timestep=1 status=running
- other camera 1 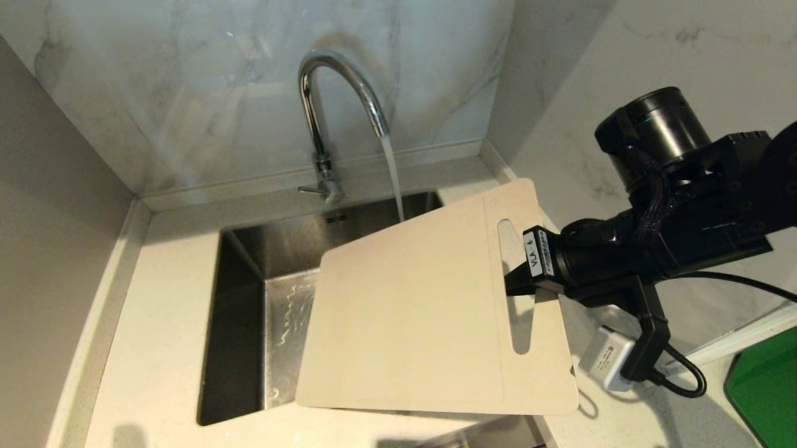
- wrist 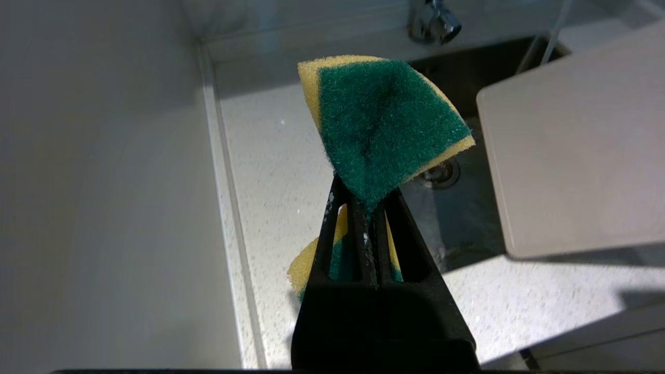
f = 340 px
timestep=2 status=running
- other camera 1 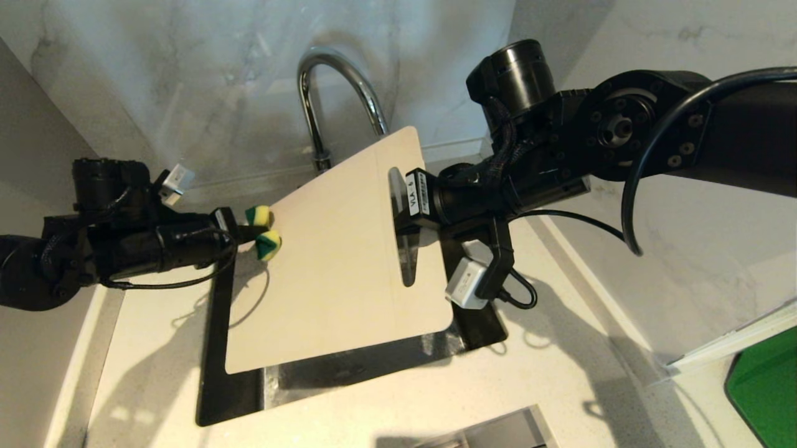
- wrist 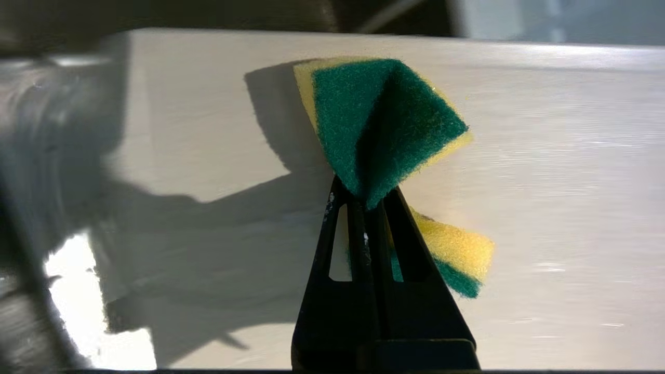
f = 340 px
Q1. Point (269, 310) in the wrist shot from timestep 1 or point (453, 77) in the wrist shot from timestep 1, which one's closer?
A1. point (269, 310) in the wrist shot from timestep 1

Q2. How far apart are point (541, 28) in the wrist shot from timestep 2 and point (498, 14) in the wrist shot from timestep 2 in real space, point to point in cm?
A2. 6.5 centimeters

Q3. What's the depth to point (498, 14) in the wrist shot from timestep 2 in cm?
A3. 42.7 centimeters

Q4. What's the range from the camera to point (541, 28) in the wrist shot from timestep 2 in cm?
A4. 43.8 centimeters

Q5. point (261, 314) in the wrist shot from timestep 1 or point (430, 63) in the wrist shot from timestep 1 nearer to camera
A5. point (261, 314) in the wrist shot from timestep 1

